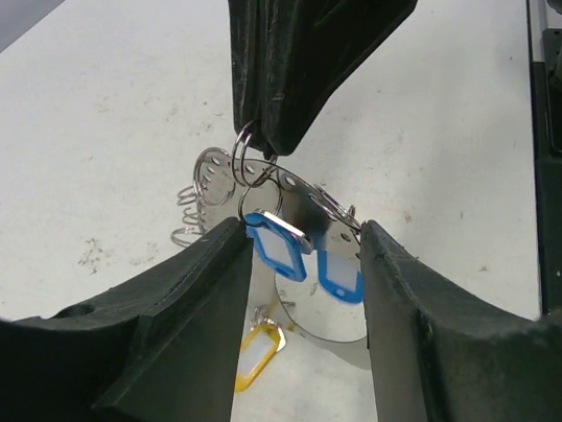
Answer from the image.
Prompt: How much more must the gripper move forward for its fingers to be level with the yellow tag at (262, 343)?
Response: 27 millimeters.

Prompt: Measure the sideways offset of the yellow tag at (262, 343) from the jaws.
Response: Left by 33 millimeters.

